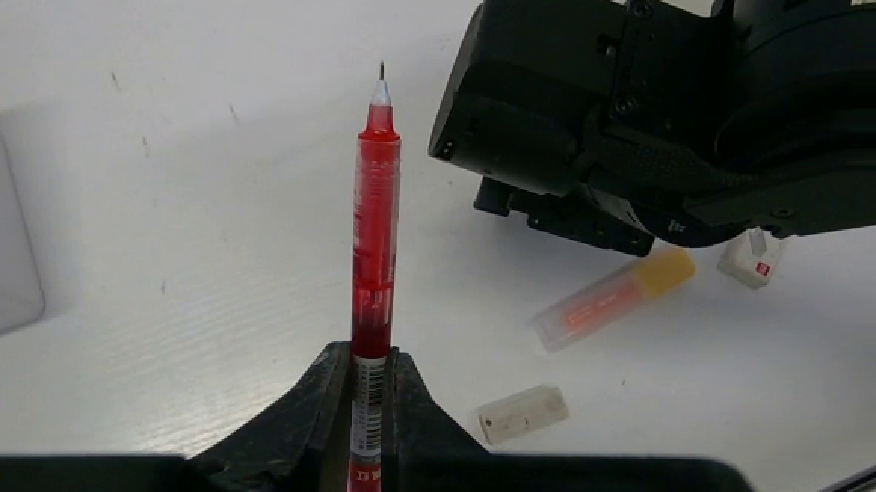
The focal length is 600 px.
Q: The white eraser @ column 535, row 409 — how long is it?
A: around 56 millimetres
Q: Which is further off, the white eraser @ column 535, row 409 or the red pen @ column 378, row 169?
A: That would be the white eraser.
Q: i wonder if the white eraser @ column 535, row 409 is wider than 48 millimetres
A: no
